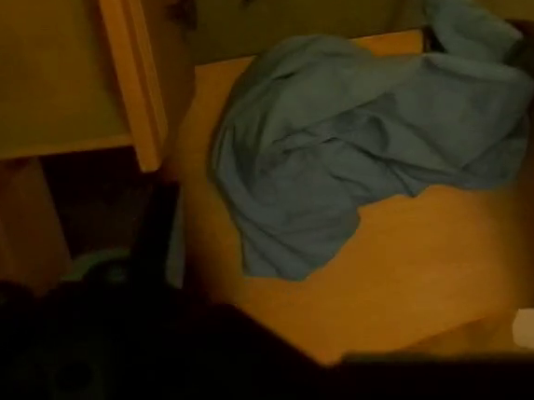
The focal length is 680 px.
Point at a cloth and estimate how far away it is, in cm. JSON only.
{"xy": [350, 128], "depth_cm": 70.9}
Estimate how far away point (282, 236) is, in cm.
78.5
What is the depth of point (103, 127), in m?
0.474
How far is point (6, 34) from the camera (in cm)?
55.2
